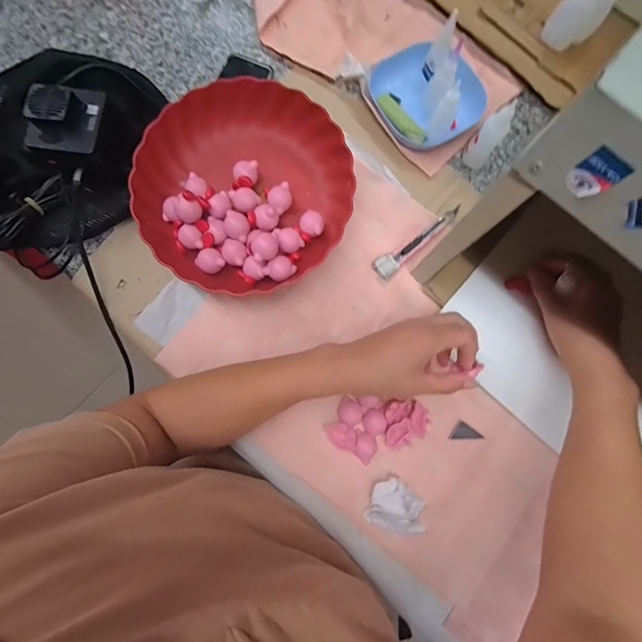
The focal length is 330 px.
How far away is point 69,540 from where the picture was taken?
0.585ft

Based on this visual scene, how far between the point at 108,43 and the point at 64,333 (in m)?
0.431

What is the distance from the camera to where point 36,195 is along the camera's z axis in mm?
399

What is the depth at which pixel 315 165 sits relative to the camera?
1.342 feet

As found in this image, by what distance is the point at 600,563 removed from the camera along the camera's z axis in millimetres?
249

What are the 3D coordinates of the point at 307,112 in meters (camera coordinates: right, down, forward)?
(-0.016, -0.239, 0.383)

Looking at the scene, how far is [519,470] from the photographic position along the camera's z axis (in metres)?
0.374

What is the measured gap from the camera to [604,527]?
261mm

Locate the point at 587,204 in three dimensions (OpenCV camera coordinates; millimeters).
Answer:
(150, -66, 188)

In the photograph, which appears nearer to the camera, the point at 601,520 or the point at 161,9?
the point at 601,520

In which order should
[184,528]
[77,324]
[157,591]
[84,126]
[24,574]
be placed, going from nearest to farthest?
[24,574]
[157,591]
[184,528]
[84,126]
[77,324]

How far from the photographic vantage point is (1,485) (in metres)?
0.185

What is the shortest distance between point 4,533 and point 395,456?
1.056ft

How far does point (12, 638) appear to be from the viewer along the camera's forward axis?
0.140m

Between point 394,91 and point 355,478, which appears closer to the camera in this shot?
point 355,478

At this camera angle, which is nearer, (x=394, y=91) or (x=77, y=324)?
(x=394, y=91)

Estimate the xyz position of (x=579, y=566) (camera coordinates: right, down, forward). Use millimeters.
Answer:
(200, 189, 258)

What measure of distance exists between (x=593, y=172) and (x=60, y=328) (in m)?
0.664

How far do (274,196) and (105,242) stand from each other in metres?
0.219

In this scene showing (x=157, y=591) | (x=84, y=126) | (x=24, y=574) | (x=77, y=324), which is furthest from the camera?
(x=77, y=324)

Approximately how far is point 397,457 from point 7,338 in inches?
22.91

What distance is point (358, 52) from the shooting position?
46.9cm

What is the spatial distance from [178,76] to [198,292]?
1.006ft
